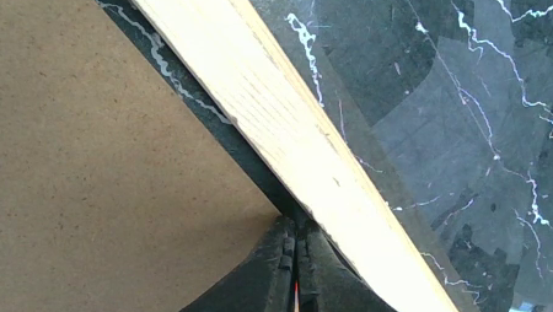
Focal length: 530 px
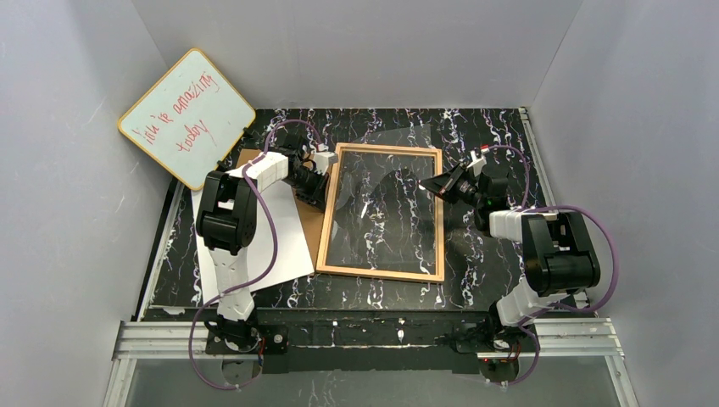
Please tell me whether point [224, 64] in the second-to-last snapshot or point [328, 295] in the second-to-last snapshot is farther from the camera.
Point [224, 64] in the second-to-last snapshot
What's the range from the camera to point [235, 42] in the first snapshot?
~118 millimeters
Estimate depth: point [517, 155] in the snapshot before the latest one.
~180 millimeters
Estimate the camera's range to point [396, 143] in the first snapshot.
~157 millimeters
